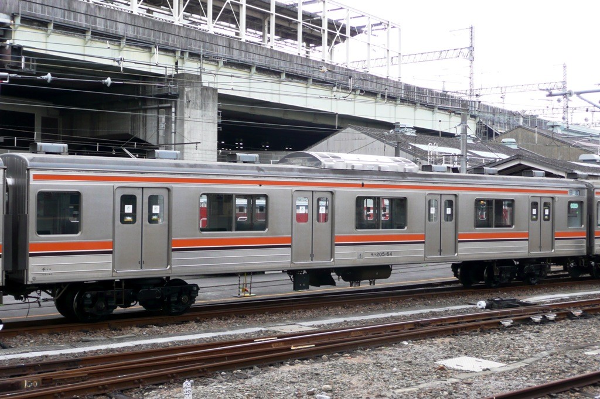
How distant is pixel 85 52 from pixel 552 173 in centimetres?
1905

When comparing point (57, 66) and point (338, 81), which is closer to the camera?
point (57, 66)

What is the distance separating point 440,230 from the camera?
17.2 metres

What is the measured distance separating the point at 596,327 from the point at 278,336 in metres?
6.64

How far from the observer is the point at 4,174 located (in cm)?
1169

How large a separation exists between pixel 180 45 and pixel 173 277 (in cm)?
1807

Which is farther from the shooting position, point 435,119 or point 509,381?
point 435,119

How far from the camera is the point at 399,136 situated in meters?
36.5

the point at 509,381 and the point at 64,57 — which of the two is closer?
the point at 509,381

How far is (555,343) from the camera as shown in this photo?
1174 cm

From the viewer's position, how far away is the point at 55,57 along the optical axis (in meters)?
25.9

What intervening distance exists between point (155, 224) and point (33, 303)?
5.67 m

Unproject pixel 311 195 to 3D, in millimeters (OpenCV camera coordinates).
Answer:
(262, -101, 15070)

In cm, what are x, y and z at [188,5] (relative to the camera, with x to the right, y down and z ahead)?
(-763, -1335, 4525)

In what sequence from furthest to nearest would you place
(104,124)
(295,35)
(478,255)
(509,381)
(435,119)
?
(295,35) → (435,119) → (104,124) → (478,255) → (509,381)

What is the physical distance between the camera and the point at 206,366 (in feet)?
30.6

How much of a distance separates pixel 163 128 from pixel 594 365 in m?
21.6

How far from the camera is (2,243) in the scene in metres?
11.5

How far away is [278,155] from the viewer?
4100 cm

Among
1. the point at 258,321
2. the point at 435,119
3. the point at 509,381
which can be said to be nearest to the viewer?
the point at 509,381

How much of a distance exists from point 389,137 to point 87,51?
1793 centimetres

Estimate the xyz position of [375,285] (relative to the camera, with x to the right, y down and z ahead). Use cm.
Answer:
(236, 268, 2052)

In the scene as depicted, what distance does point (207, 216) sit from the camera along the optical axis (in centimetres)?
1370
